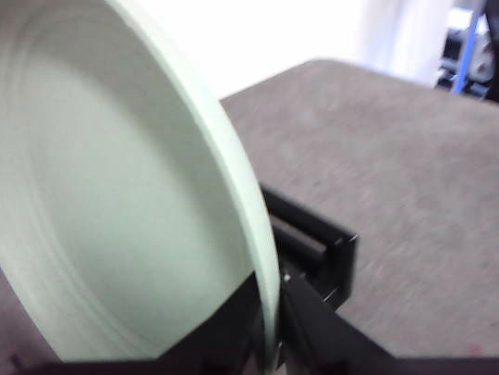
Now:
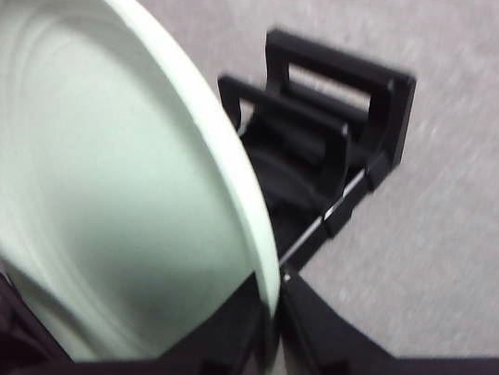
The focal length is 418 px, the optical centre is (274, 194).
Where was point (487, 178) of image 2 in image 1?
[416, 315]
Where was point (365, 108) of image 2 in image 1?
[320, 251]
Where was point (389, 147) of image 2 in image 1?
[341, 283]
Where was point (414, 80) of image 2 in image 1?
[357, 237]
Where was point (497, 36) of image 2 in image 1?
[434, 194]
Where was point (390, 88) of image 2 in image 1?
[339, 242]
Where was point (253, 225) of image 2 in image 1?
moved
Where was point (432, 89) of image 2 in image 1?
[380, 234]
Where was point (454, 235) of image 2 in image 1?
hidden
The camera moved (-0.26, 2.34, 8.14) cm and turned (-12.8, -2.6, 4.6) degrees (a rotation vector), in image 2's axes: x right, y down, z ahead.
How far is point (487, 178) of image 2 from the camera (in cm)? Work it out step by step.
Same point in image 1: (416, 315)
Lens distortion: small
Without the rotation = (416, 315) rotated by (12.8, 2.6, -4.6) degrees = (438, 208)
Shift in x = 438 - 487 = -49 px
Pixels from centre = 438 - 274 = 164 px
Depth = (focal length * move right - pixels from centre * move ahead) / shift = (418 * (-0.26) - 164 * 8.14) / (-49) = (-108.68 - 1334.96) / (-49) = -1443.64 / (-49) = 29.5 cm
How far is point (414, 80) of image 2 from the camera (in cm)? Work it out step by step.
Same point in image 1: (357, 237)
Lens distortion: small
Without the rotation = (357, 237) rotated by (12.8, 2.6, -4.6) degrees = (377, 136)
Shift in y = 136 - 80 = 56 px
Pixels from centre = 136 - 194 = -58 px
Depth = (focal length * move down - pixels from centre * move ahead) / shift = (418 * 2.34 - (-58) * 8.14) / 56 = (978.12 - (-472.12)) / 56 = 1450.24 / 56 = 25.9 cm
